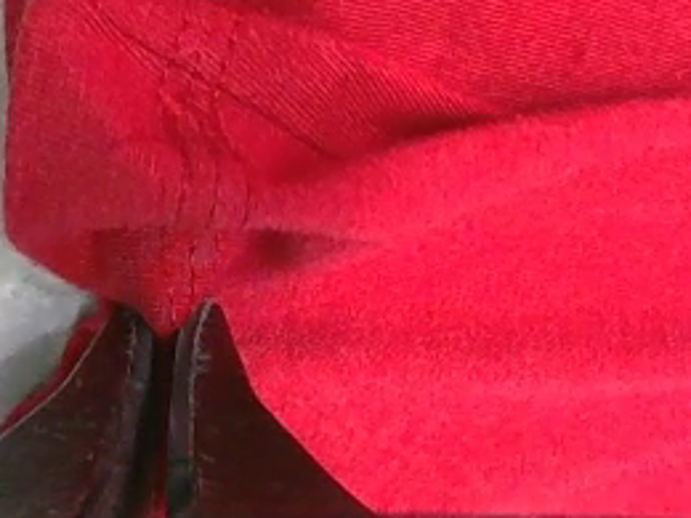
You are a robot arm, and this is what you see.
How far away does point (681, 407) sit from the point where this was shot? 0.178 m
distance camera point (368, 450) 0.166 m
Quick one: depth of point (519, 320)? 0.162 m
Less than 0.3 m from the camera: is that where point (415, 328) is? yes
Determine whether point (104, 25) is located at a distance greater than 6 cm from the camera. yes
